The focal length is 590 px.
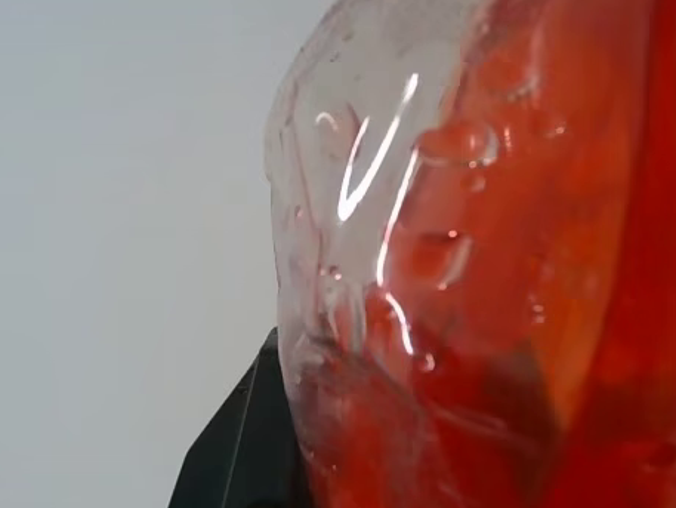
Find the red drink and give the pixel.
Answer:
(589, 291)

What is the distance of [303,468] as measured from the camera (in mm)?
67

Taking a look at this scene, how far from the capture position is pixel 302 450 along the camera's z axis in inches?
2.67

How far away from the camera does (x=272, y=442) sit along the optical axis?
2.66 inches

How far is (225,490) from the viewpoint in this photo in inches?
2.48

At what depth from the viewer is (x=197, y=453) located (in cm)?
7.0

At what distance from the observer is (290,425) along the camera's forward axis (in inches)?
2.72

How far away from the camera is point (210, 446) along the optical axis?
0.229ft
